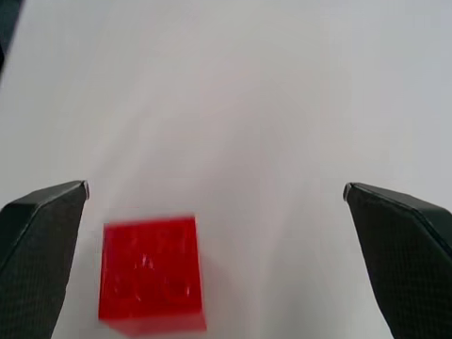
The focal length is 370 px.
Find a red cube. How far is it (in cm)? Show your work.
Position in the image: (151, 272)
Endpoints: (100, 280), (199, 273)
Size in the image = √((199 − 100)² + (280 − 273)²) = 99 px
Actual size ≈ 3.0 cm
Depth = focal length × actual size / size in the image = 370 × 3.0 / 99 = 11.2 cm
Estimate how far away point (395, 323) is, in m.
0.077
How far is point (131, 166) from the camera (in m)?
0.176
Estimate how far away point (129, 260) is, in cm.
11.3
